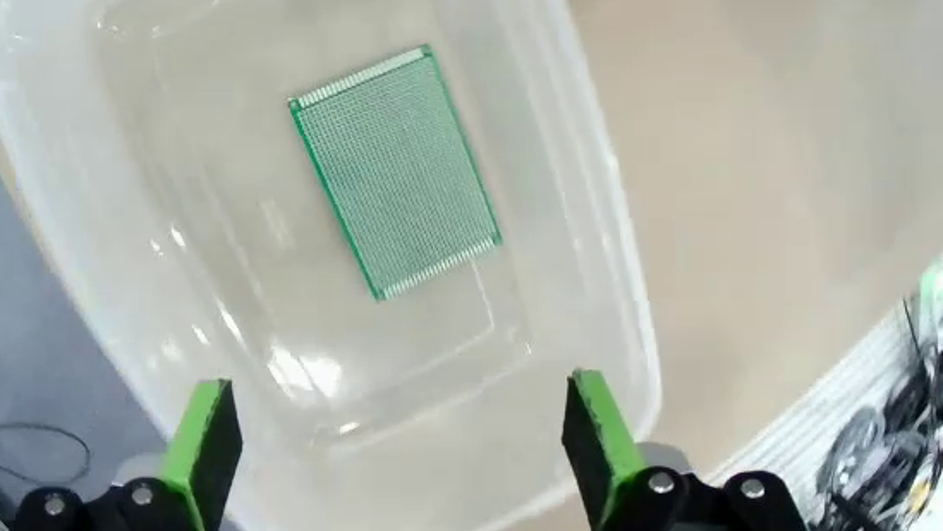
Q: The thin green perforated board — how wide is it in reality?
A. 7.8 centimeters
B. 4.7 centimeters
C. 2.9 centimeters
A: A
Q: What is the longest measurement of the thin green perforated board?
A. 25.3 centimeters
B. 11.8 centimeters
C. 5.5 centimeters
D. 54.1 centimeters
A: B
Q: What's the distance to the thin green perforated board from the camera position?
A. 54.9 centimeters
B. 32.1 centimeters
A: B
